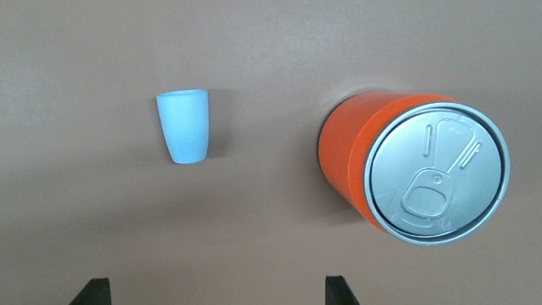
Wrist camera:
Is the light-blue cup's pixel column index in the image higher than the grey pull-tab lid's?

no

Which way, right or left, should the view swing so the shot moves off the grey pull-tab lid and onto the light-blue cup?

left

